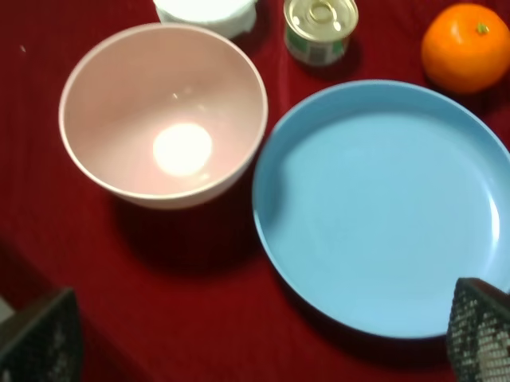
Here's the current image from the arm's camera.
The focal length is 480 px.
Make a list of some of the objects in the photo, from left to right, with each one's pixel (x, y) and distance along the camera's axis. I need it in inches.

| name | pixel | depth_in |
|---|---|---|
| pink bowl | [156, 115] | 16.6 |
| small tin can | [318, 33] | 16.9 |
| blue plate | [371, 199] | 15.8 |
| orange fruit | [466, 48] | 16.0 |

